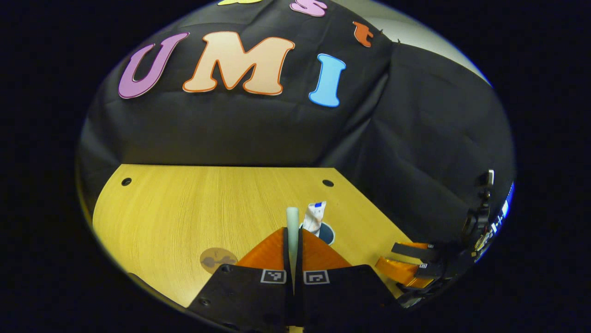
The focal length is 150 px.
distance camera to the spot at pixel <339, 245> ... 367 millimeters
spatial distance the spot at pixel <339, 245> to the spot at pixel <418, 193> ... 668 millimeters
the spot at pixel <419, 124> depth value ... 612 millimeters
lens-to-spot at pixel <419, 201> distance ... 633 millimeters
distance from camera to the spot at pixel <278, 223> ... 380 millimeters
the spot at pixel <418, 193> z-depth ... 646 millimeters
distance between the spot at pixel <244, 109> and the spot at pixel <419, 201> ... 1043 millimeters
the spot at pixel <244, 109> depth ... 477 millimeters
